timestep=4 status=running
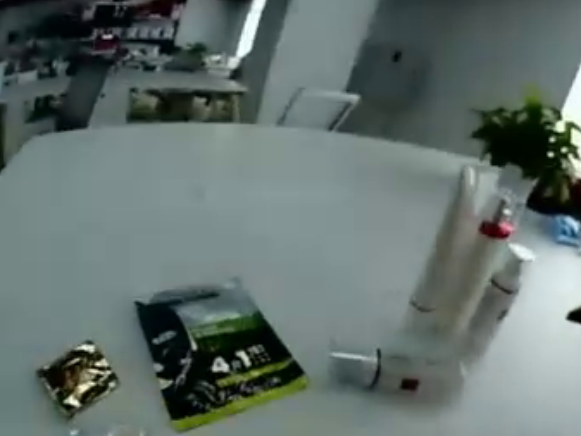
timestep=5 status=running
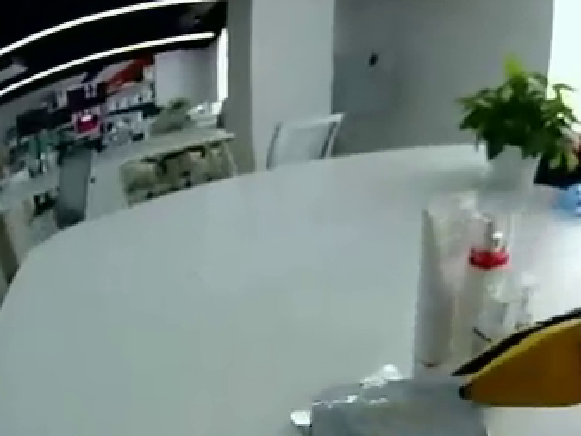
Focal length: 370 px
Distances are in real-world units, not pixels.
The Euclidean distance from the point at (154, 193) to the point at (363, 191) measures 3.475 m.
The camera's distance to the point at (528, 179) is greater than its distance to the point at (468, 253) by 0.618 m.
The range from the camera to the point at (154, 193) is 3.909 m.
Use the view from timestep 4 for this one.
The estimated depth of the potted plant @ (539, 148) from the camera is 0.862 m.
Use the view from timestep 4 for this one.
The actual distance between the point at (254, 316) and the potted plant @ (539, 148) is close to 0.948 m.
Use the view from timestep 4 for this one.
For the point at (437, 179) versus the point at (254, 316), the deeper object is the point at (437, 179).
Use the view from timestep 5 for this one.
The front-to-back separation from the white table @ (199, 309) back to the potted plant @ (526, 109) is 0.341 m.
